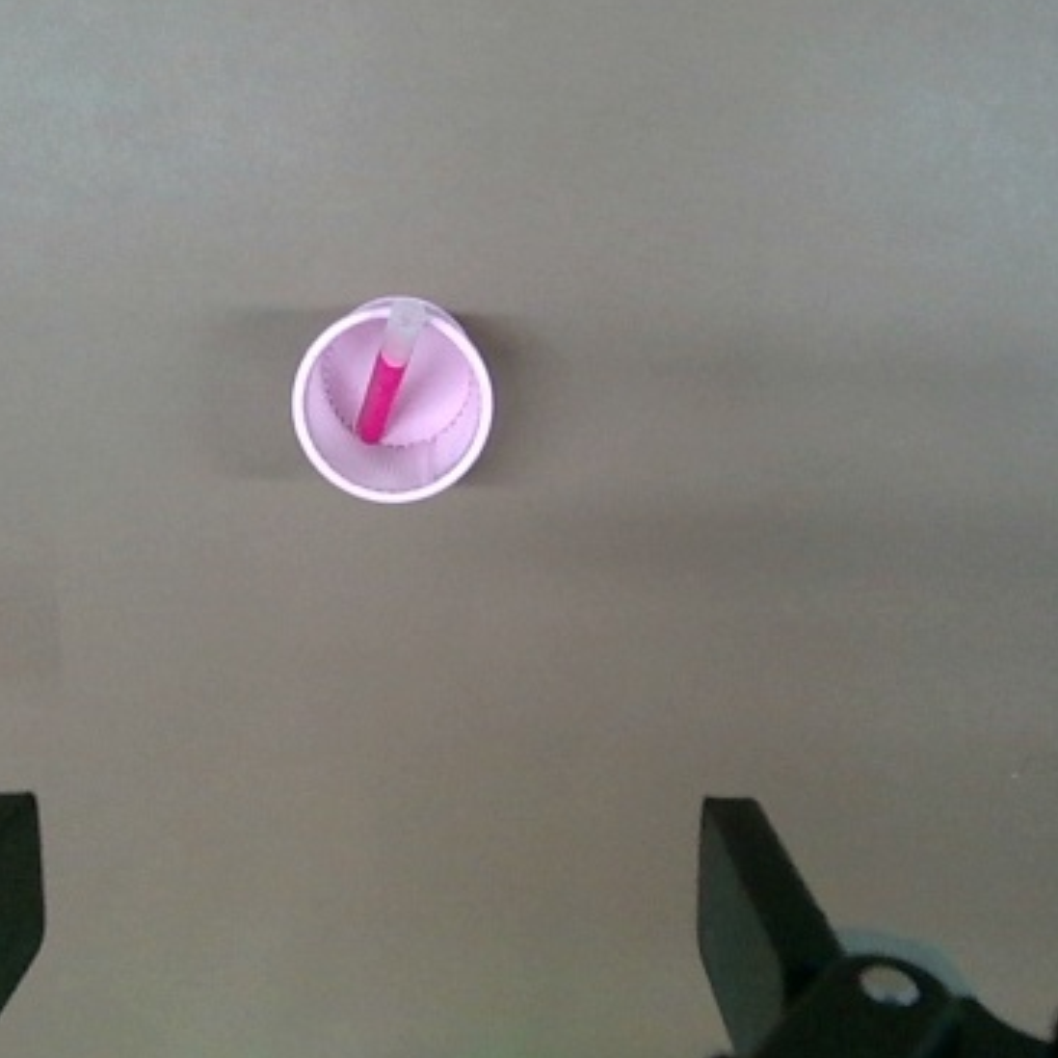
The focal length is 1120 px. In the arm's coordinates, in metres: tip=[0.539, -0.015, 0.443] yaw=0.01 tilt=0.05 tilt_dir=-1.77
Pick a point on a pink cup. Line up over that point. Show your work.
Pink cup: pixel (437, 429)
Spot straight below the gripper: (429, 458)
Error right in the image ~ 0.003 m
Error up in the image ~ 0.010 m
Image right, in the arm's axes = (cos(yaw), sin(yaw)) = (cos(0.01), sin(0.01)) = (1.000, 0.010)
Image up, in the arm's axes = (-sin(yaw), cos(yaw)) = (-0.010, 1.000)
Move = error right * image right + error up * image up = 0.003 * (1.000, 0.010) + 0.010 * (-0.010, 1.000) = (0.003, 0.010) m
Target = tip + move = (0.539, -0.015) + (0.003, 0.010) = (0.542, -0.005) m
Distance to move = sqrt(0.003**2 + 0.010**2) = 0.010 m
Lined up to begin with (within 0.02 m)? 0.010 < 0.02, so yes
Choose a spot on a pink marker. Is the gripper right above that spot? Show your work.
Pink marker: pixel (406, 313)
Spot straight below the gripper: (429, 458)
Error right in the image ~ -0.008 m
Error up in the image ~ 0.073 m
Image right, in the arm's axes = (cos(yaw), sin(yaw)) = (cos(0.01), sin(0.01)) = (1.000, 0.010)
Image up, in the arm's axes = (-sin(yaw), cos(yaw)) = (-0.010, 1.000)
Move = error right * image right + error up * image up = -0.008 * (1.000, 0.010) + 0.073 * (-0.010, 1.000) = (-0.009, 0.073) m
Target = tip + move = (0.539, -0.015) + (-0.009, 0.073) = (0.530, 0.058) m
Distance to move = sqrt((-0.009)**2 + 0.073**2) = 0.074 m
Lined up (within 0.02 m)? 0.074 >= 0.02, so no
